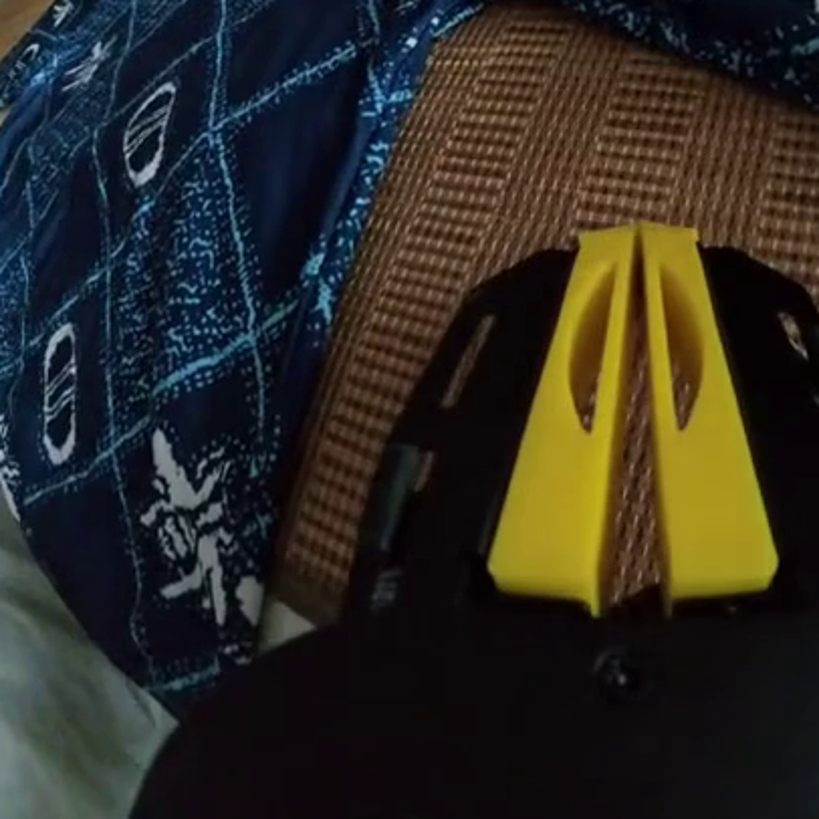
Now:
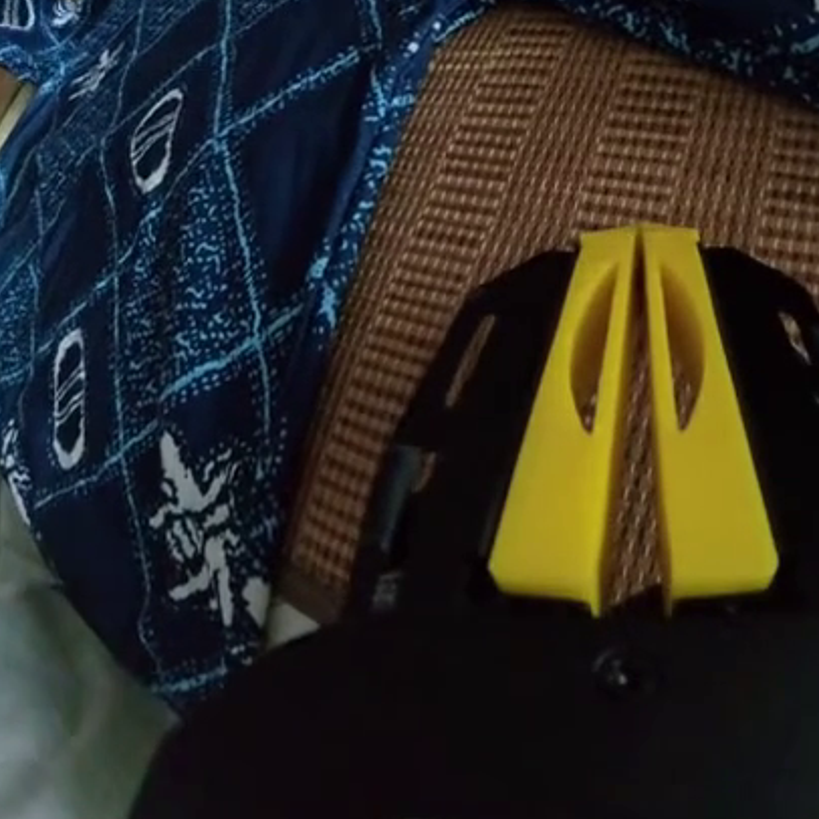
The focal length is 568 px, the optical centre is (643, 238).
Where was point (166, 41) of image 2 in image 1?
[160, 34]
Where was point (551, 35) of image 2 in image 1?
[550, 33]
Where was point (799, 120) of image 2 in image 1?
[799, 121]
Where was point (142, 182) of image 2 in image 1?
[134, 176]
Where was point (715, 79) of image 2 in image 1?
[715, 79]
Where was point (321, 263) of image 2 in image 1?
[317, 259]
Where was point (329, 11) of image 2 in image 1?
[326, 5]
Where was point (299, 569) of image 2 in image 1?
[294, 568]
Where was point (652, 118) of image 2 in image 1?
[652, 117]
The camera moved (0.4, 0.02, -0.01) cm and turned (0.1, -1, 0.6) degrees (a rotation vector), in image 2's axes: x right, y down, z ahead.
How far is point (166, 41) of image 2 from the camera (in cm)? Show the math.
In image 1: (160, 34)
Lens distortion: too large to triangulate
Depth by eye ≈ 44.5 cm
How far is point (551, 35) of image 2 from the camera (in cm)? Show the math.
In image 1: (550, 33)
Lens distortion: too large to triangulate
Depth by eye ≈ 33.7 cm
